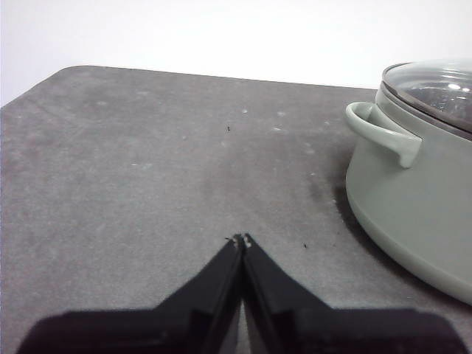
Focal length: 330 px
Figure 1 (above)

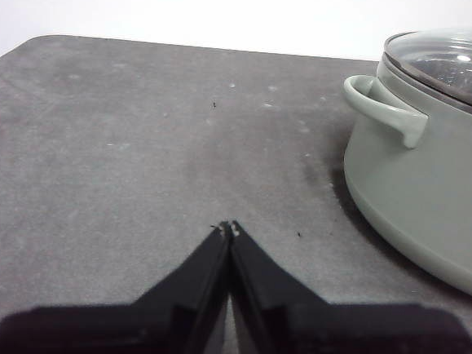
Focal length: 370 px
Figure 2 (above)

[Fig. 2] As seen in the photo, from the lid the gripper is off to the left.
